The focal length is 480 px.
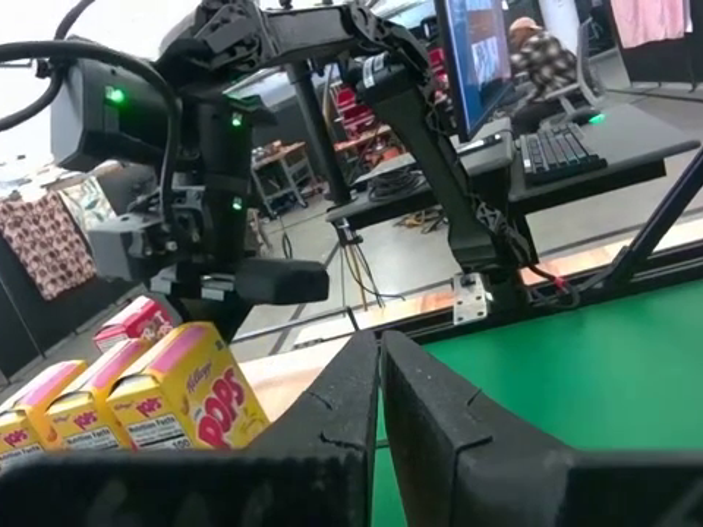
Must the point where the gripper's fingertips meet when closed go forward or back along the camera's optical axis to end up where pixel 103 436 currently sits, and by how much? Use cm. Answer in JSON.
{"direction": "forward", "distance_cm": 17.3}

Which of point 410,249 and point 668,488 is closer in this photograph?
point 668,488

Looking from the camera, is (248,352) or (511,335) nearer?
(511,335)

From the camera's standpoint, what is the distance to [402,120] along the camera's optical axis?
55.5 centimetres

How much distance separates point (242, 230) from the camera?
34.8cm

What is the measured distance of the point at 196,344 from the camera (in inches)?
11.61

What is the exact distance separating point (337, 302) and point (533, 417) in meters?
2.986

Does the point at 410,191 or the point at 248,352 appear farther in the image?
the point at 248,352

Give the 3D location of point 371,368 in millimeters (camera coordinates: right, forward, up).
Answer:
(3, 84, -19)

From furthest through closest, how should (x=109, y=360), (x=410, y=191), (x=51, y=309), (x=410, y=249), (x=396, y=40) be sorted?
1. (x=51, y=309)
2. (x=410, y=249)
3. (x=410, y=191)
4. (x=396, y=40)
5. (x=109, y=360)

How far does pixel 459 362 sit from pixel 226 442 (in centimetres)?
42.1

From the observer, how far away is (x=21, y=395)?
314 mm

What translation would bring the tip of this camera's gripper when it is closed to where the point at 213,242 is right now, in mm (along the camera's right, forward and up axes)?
(-102, 217, 35)

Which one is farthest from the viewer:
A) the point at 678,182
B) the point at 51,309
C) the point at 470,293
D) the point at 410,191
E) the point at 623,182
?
the point at 51,309

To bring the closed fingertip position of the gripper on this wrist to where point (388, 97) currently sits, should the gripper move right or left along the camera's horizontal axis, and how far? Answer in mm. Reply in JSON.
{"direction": "right", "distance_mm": 36}

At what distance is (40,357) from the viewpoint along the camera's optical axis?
467.0 cm

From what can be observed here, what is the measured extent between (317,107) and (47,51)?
0.928m

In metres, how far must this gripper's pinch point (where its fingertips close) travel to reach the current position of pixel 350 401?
0.040

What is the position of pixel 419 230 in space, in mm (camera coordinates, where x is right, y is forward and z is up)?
(585, 4127, 284)

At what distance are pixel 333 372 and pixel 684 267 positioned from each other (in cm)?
68.9

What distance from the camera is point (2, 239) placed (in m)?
4.542

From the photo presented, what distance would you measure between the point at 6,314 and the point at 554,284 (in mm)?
5287

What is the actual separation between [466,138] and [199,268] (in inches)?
28.10

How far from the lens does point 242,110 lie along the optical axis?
343 mm

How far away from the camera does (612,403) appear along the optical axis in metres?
0.478

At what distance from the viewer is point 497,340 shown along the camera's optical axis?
0.660 metres

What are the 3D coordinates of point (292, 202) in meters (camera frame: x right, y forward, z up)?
(-0.698, 5.555, 0.712)
